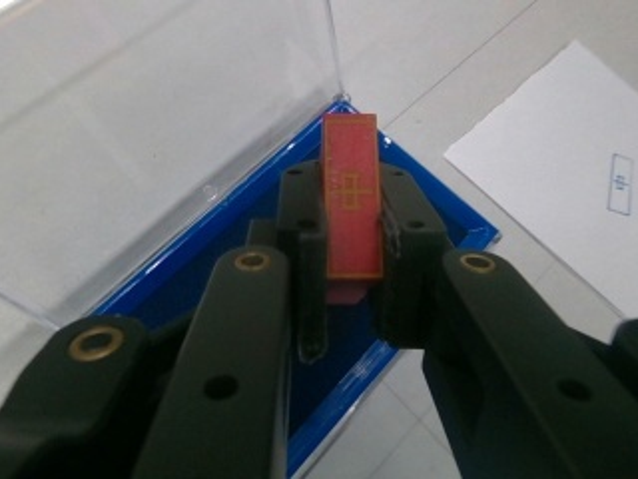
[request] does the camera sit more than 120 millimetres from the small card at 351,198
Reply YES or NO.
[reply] NO
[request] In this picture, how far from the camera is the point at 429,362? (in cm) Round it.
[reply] 9 centimetres
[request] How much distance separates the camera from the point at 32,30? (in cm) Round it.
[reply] 19 centimetres
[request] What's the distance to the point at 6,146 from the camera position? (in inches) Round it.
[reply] 7 inches
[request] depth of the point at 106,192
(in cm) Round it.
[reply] 17 centimetres
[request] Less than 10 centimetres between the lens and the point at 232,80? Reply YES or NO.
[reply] NO
